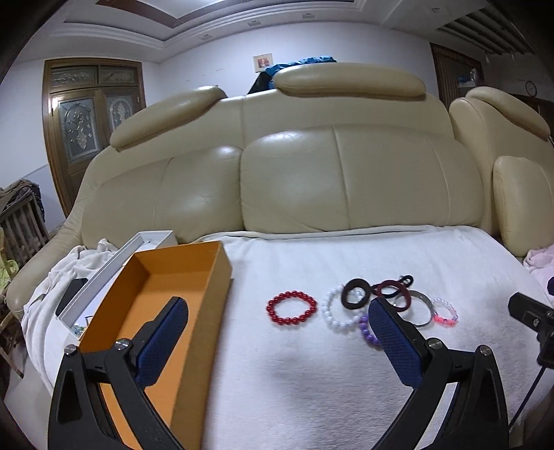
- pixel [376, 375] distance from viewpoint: 17.2 centimetres
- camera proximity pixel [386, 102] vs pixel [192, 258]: pixel [192, 258]
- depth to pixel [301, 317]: 25.3 centimetres
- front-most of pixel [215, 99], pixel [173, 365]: pixel [173, 365]
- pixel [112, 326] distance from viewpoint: 25.2 centimetres
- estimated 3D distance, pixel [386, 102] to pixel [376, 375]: 69.4 centimetres
